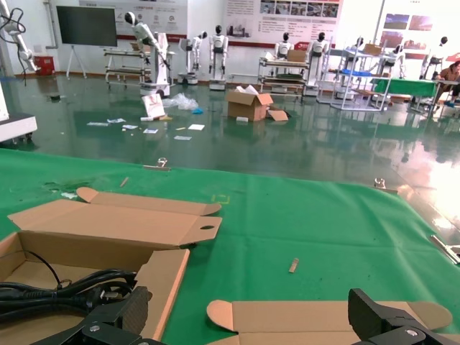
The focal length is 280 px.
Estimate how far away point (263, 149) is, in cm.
317.1
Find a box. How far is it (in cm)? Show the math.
Pixel: (249, 106)
Edge pixels: (228, 105), (266, 107)
Size in pixels = √((266 - 228)² + (107 - 105)²) = 38 px
Real size ≈ 55.7 cm
Distance from the camera = focal length × real size / size in pixels = 280 × 55.7 / 38 = 410.4 cm
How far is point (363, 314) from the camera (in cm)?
13.6
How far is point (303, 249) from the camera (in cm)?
48.8
